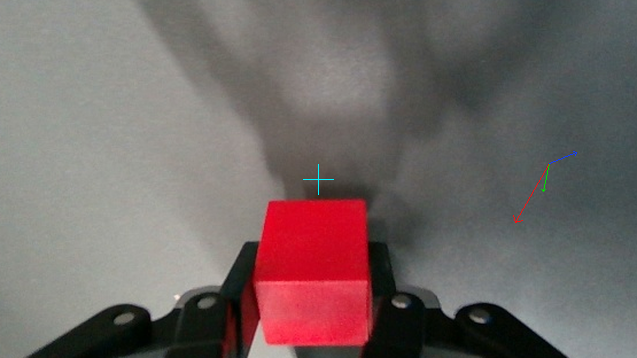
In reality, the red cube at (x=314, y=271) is 3.4 cm wide.
